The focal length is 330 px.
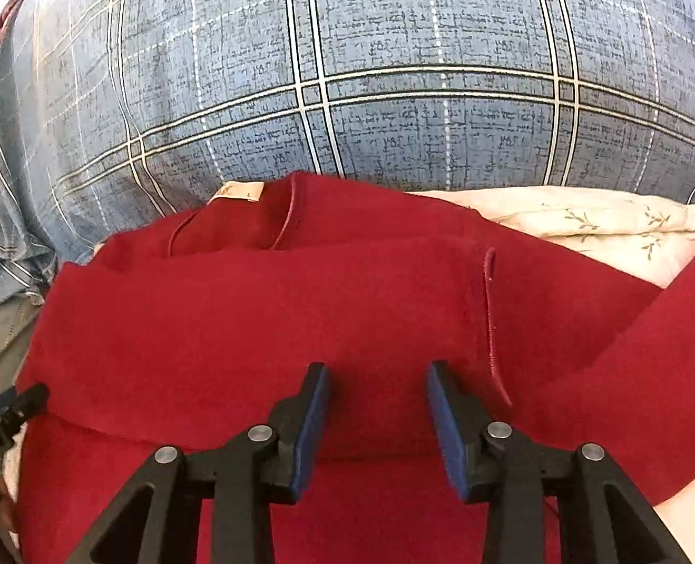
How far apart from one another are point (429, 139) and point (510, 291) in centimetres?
10.8

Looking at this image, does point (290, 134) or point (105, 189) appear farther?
point (105, 189)

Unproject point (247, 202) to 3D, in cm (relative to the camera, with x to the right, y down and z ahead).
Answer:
(-6.3, -5.0, 19.4)

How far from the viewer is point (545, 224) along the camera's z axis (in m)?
0.168

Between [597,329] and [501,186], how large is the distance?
12.0 cm

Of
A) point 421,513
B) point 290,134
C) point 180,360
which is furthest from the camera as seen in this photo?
point 290,134

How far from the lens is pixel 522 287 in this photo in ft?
0.416

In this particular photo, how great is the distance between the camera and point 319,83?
6.61 inches

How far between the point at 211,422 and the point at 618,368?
0.176 m

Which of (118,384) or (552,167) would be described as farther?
(552,167)

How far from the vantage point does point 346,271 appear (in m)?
0.134

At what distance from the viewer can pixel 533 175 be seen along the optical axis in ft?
0.598

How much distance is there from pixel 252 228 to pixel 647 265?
0.233 meters

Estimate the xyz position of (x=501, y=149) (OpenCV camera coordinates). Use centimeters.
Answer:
(9.6, -8.4, 17.6)

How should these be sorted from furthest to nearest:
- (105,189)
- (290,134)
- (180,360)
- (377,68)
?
1. (105,189)
2. (290,134)
3. (377,68)
4. (180,360)

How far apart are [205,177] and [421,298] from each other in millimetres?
177

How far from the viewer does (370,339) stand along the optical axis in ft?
0.390

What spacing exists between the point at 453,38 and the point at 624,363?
0.629ft

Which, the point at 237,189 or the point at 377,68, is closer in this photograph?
the point at 377,68

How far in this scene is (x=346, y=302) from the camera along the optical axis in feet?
0.415

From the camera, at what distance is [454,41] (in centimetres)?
14.1

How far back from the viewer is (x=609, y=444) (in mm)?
85

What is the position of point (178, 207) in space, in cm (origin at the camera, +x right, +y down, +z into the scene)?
(-13.5, -5.9, 22.9)
